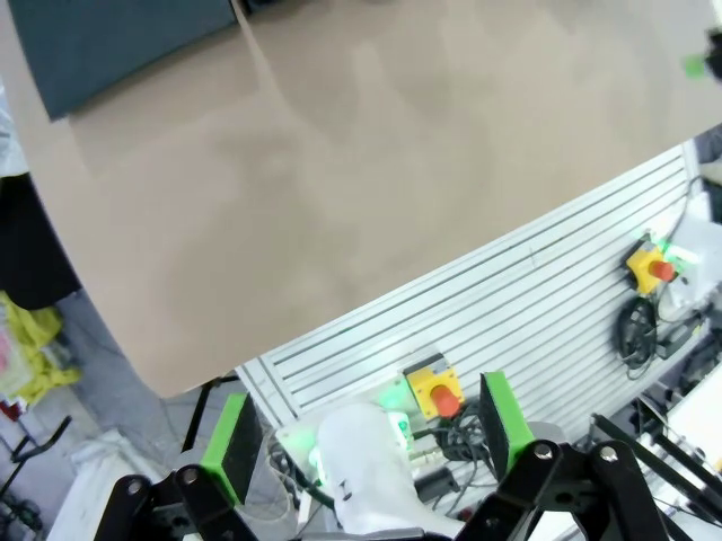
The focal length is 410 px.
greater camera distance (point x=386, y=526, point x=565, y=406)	point x=565, y=406
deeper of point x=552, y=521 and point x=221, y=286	point x=552, y=521
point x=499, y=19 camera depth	41.9 cm
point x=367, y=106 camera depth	42.3 cm
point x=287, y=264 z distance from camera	45.2 cm
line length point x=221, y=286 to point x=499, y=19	46.8 cm
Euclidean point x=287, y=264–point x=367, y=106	19.7 cm
